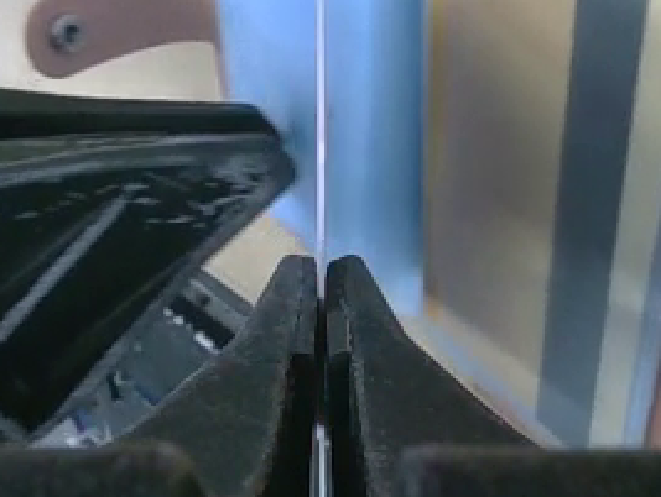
The depth of point (x=583, y=87) is 0.140 m.
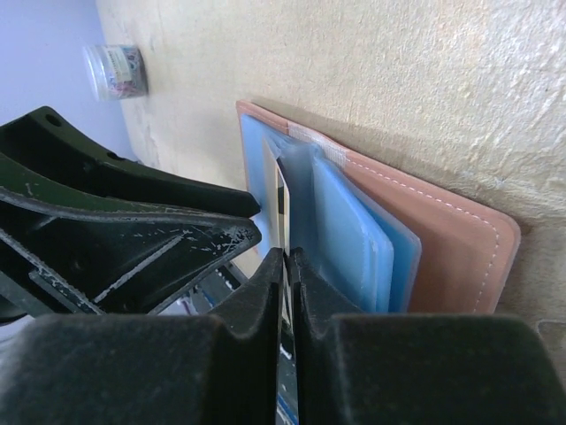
The depth of point (x=215, y=58) is 0.219 m.
